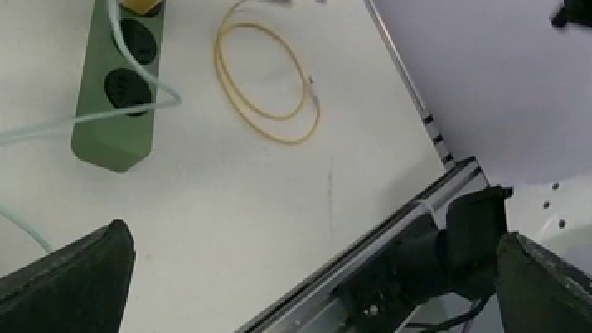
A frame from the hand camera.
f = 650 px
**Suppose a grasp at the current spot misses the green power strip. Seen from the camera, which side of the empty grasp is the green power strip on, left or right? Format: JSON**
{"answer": "left"}

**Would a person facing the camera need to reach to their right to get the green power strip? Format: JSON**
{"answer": "yes"}

